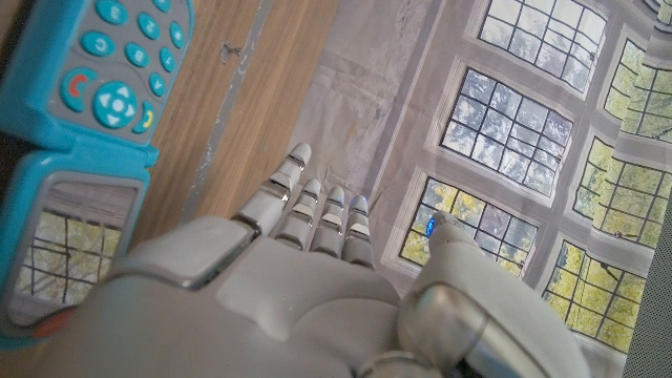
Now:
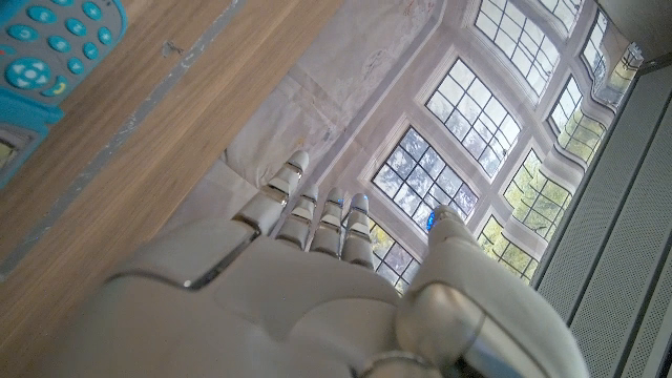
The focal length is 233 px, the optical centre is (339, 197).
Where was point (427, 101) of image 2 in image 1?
[480, 32]
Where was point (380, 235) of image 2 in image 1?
[467, 201]
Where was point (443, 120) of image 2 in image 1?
[505, 46]
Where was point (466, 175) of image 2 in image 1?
[551, 100]
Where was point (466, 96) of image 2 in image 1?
[525, 7]
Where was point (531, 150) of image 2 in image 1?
[627, 41]
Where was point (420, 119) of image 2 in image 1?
[477, 55]
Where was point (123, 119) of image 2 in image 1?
[201, 150]
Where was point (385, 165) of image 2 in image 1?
[451, 121]
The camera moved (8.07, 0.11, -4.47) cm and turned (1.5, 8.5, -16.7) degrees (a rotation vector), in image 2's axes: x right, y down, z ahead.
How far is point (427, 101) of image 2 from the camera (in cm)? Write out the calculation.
Same point in image 1: (480, 32)
Lens distortion: small, but non-square pixels can throw off triangulation
Estimated depth ≈ 61.5 cm
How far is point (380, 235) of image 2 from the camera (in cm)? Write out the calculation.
Same point in image 1: (467, 201)
Lens distortion: small
Corrected for the turn = (467, 201) rotated by (-1.5, -8.5, 16.7) degrees = (419, 236)
Parallax in x = 419 − 380 = 39 px
Pixels from centre = 419 − 339 = 80 px
Depth = (focal length × move right − pixels from centre × move ahead) / parallax = (233 × 8.07 − 80 × (-4.47)) / 39 = (1880.31 − (-357.6)) / 39 = 2237.91 / 39 = 57.4 cm
